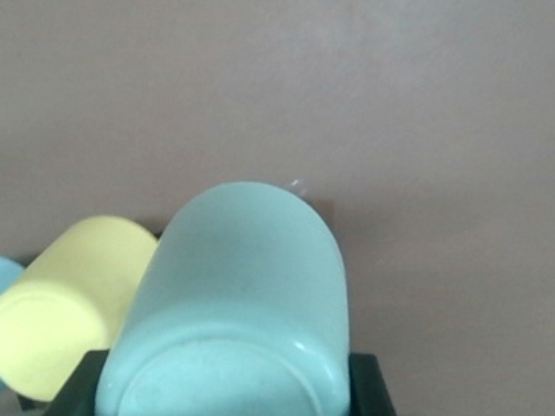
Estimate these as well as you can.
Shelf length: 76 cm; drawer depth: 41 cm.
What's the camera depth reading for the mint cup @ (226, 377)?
12.7 cm

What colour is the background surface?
Greyish brown

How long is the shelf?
76 cm

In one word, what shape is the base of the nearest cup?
Round

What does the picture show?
A close view of upside-down or tipped pastel cups, with dark gripper parts at the bottom edge and a plain greyish-brown surface behind.

